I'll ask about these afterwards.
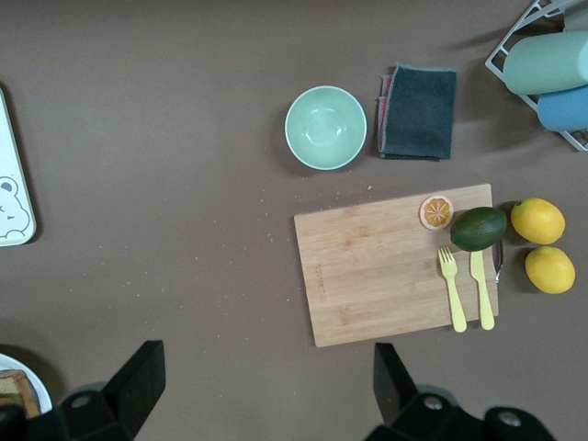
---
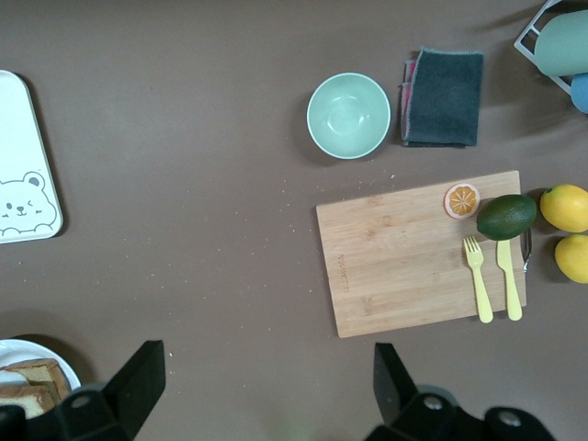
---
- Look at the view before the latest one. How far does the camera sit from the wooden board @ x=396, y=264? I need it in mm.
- 599mm
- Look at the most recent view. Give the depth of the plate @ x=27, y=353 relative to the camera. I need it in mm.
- 632mm
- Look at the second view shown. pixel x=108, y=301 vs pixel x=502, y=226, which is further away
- pixel x=108, y=301
